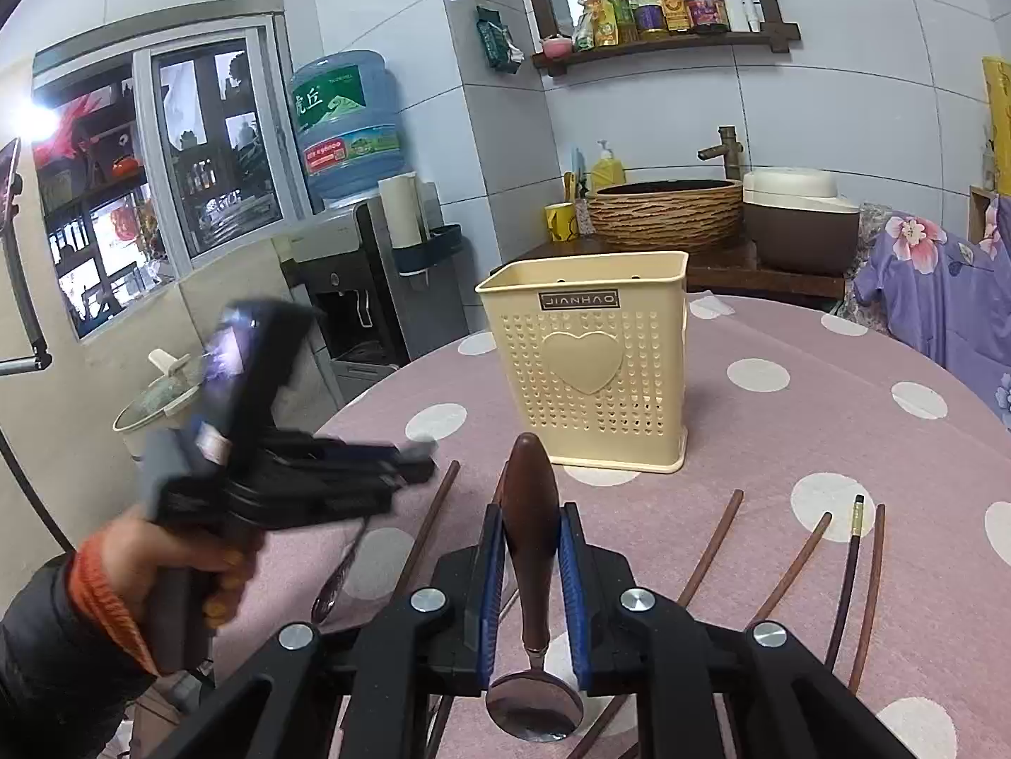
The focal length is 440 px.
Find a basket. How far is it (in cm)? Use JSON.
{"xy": [591, 334], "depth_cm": 28.1}
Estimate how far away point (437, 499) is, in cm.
34.9
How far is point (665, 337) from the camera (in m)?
0.26
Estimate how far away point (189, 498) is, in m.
0.14
